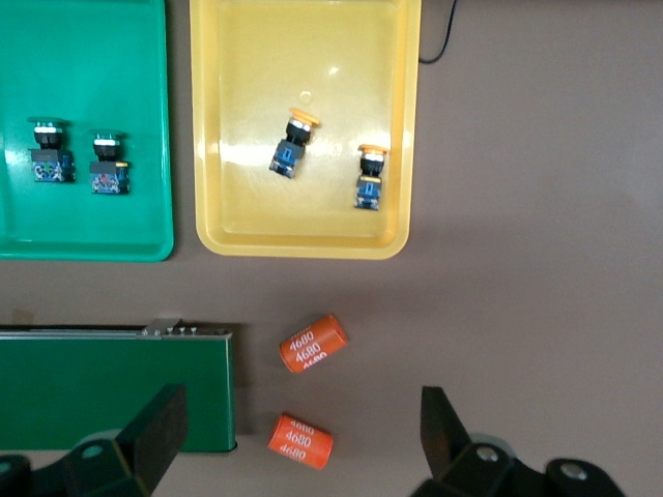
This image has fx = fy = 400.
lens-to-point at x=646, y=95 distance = 48.8 cm
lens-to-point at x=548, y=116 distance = 49.4 cm
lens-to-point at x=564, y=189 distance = 50.9 cm
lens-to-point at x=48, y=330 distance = 50.3 cm
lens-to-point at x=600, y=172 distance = 50.4 cm
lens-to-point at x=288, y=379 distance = 55.9 cm
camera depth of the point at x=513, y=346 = 54.4 cm
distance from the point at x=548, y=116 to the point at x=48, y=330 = 68.3 cm
